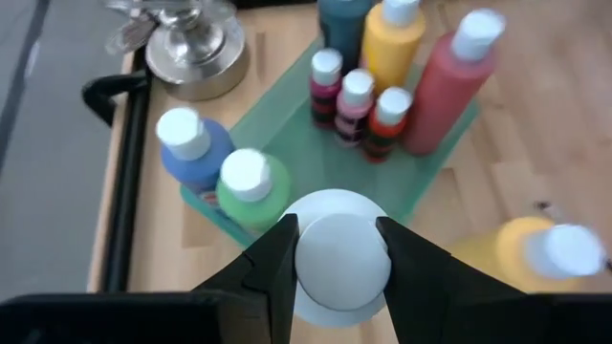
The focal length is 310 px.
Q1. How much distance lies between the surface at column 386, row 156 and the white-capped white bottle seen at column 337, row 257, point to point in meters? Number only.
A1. 0.272

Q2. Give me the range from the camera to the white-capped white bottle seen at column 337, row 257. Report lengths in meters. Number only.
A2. 0.087

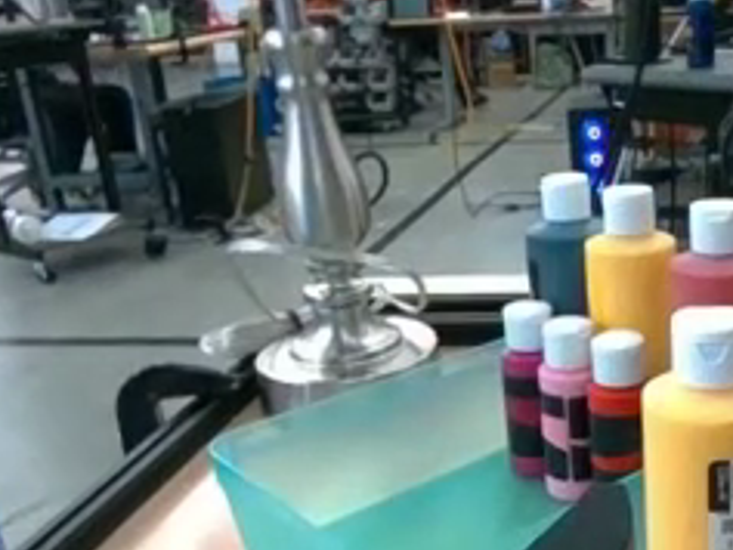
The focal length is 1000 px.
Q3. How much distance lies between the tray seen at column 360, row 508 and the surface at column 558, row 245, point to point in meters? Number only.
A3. 0.179

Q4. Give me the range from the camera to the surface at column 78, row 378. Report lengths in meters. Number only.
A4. 2.510

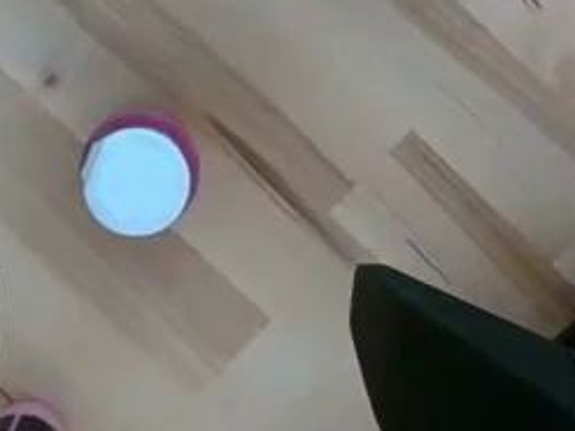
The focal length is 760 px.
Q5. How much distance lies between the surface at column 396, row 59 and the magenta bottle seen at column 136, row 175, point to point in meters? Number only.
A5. 0.140

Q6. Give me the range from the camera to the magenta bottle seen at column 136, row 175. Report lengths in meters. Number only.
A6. 0.184

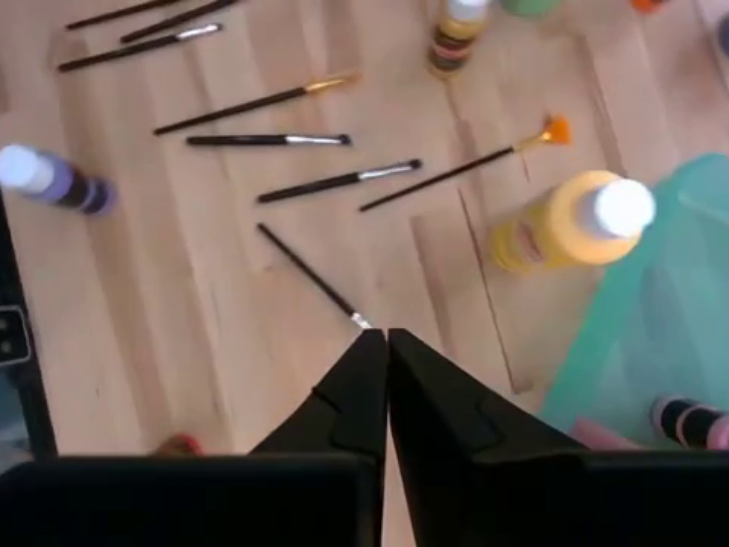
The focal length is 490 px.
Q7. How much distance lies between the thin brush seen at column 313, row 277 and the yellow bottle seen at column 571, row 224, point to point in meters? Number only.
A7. 0.201

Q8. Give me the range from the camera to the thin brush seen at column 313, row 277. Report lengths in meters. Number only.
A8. 0.389

